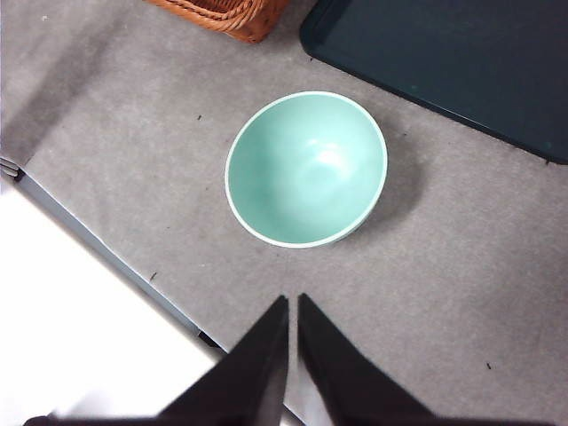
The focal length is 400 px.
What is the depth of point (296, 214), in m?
0.32
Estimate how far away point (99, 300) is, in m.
0.37
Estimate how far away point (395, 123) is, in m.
0.33
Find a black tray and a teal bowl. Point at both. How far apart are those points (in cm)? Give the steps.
Black tray: pixel (484, 64), depth ≈ 32.3 cm
Teal bowl: pixel (306, 168), depth ≈ 33.1 cm
Gap in the image plane ≈ 16.4 cm
Depth gap = 33.1 - 32.3 = 0.8 cm
Straight-line distance = √(gap in the image plane² + depth gap²) = √(16.4² + 0.8²) = 16.4 cm
